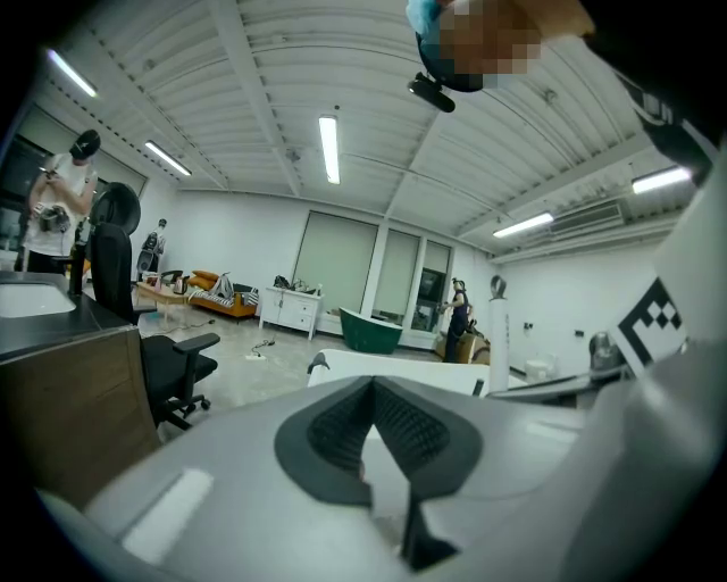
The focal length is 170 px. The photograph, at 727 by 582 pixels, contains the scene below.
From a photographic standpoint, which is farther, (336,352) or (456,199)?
(456,199)

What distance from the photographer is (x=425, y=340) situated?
136.24 inches

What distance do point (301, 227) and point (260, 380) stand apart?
288.7cm

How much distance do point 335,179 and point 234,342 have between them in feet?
8.488

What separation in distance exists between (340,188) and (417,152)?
170.1 cm

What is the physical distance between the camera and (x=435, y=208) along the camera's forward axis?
112.66 inches

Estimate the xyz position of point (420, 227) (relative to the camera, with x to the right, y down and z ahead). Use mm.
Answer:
(1225, -1393, 3566)

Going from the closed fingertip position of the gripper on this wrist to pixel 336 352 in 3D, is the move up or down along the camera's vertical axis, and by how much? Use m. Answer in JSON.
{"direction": "down", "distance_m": 0.343}

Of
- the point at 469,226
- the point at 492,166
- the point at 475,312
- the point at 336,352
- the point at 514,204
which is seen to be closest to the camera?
the point at 336,352

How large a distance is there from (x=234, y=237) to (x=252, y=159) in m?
1.638

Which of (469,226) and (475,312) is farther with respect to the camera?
(475,312)

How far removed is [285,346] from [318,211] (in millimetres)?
2663

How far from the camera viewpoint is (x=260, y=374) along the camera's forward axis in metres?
1.350

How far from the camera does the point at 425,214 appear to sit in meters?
3.141

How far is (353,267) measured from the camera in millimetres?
3455

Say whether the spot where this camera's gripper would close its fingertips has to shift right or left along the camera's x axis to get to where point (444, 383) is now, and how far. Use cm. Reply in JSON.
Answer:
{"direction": "right", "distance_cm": 58.2}

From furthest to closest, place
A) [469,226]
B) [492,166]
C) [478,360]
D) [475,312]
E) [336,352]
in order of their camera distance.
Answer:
1. [475,312]
2. [469,226]
3. [478,360]
4. [492,166]
5. [336,352]

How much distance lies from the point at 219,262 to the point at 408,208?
4068mm

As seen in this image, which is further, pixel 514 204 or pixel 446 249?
pixel 446 249

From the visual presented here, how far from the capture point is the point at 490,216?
7.957ft

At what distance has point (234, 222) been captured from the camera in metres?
3.004

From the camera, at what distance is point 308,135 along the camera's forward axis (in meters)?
1.678

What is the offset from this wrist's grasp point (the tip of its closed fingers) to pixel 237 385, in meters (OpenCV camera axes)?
(-1.030, 0.712, 0.960)

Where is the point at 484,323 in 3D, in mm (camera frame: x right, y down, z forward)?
(2898, 807, 3638)

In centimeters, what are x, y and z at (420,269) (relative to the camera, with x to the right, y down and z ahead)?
(118.2, -44.0, 354.3)

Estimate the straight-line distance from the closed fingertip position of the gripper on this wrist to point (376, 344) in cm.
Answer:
284.7

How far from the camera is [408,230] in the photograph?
11.636 ft
